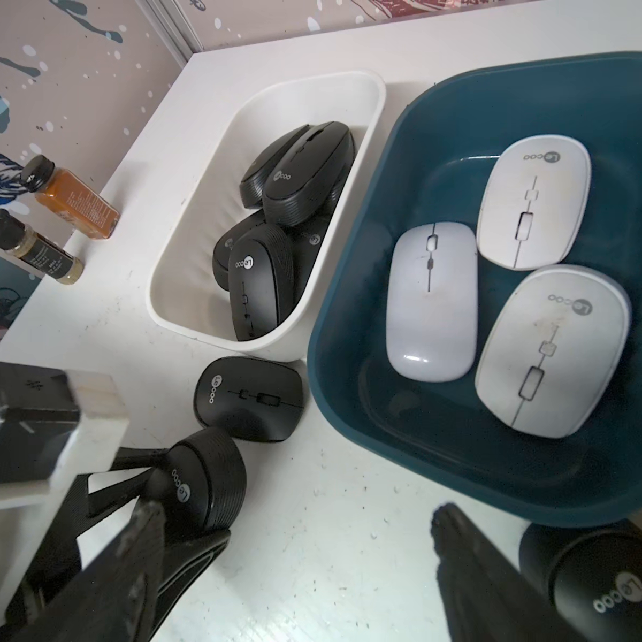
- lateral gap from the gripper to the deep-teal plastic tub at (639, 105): Right: 19.2 centimeters.
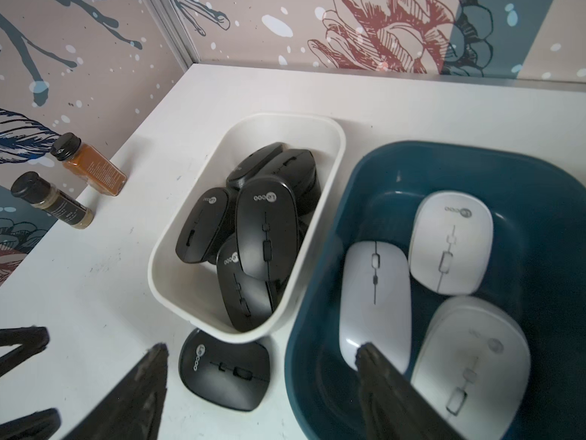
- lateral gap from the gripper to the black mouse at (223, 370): Left: 3.7 centimeters.
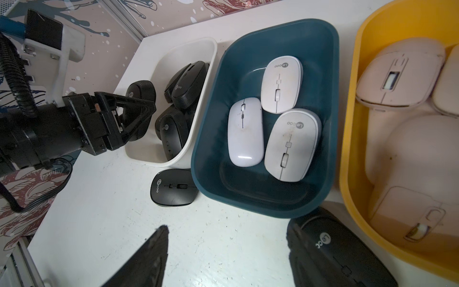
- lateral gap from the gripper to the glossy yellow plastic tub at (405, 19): Right: 19.9 centimeters.
